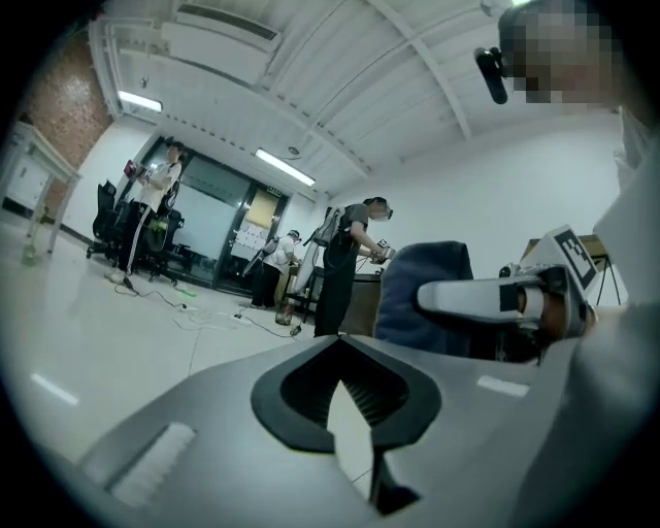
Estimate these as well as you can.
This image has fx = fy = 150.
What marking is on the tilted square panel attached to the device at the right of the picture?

It has a blocky black-and-white pattern, like a tracking marker.

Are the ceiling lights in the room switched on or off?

The ceiling lights are switched on.

how far away is the spot at x=258, y=127 from the camera in this shot

Depth: 81.0 in.

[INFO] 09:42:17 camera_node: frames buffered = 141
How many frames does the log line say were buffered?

141 frames

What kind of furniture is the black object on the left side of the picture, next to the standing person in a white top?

It is a black office chair.

What depth would a depth sensor at the camera report for the spot at x=271, y=333?

Roughly 48.9 in.

Which has more distance from the camera: the cloth located at x=401, y=293 or the spot at x=479, y=258?

The spot at x=479, y=258 is further.

